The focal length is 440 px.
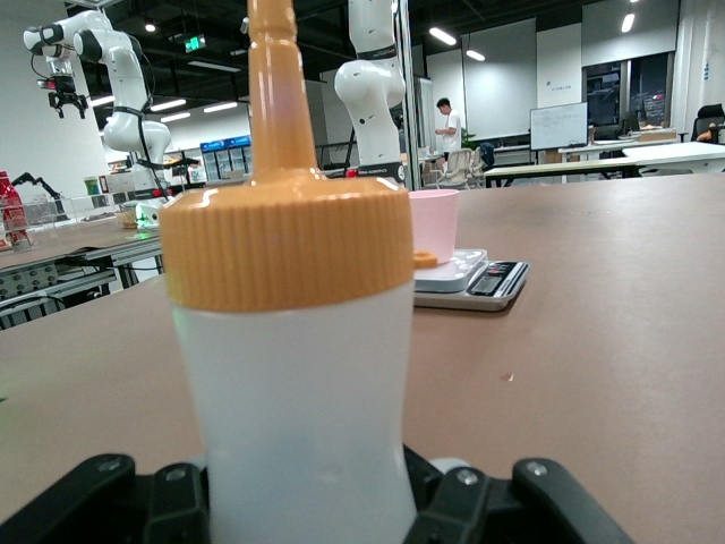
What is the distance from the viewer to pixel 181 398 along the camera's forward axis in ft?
1.177

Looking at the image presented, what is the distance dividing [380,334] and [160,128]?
1.823m

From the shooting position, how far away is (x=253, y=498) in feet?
0.330

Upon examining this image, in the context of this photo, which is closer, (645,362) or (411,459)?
(411,459)

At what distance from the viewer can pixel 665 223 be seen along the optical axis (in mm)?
774

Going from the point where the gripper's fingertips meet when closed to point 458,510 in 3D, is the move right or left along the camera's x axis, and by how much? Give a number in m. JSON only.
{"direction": "right", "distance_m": 0.032}

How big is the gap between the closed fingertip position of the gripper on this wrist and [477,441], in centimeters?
13.6

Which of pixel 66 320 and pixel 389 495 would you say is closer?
pixel 389 495

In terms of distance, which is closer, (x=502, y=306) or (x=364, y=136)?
(x=502, y=306)

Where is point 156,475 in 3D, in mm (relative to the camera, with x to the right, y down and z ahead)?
(-53, 51, 110)

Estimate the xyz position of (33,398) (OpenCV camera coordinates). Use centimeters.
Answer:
(-29.8, 11.2, 38.9)

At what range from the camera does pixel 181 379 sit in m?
0.394

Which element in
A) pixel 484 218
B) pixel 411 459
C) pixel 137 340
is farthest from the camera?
pixel 484 218

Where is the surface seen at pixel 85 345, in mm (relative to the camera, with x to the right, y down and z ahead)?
(-327, 83, 507)

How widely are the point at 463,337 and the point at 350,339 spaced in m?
0.341

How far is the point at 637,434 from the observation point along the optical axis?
0.835ft

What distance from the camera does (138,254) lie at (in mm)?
1437

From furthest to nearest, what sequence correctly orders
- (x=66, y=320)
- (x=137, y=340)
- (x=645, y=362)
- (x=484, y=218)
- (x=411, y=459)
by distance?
(x=484, y=218) → (x=66, y=320) → (x=137, y=340) → (x=645, y=362) → (x=411, y=459)

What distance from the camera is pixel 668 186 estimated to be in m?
1.228

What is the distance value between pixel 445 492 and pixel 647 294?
0.455m

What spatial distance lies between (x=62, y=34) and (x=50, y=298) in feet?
3.372

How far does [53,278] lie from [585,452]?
145.1cm

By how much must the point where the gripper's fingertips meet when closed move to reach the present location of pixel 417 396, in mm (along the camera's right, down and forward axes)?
(49, 30, 160)

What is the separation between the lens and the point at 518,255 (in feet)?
2.205

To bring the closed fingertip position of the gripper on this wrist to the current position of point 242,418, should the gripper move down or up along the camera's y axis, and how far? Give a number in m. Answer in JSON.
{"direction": "up", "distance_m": 0.030}

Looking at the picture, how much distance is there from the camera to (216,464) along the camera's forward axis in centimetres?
9.9

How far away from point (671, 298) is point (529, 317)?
0.149 meters
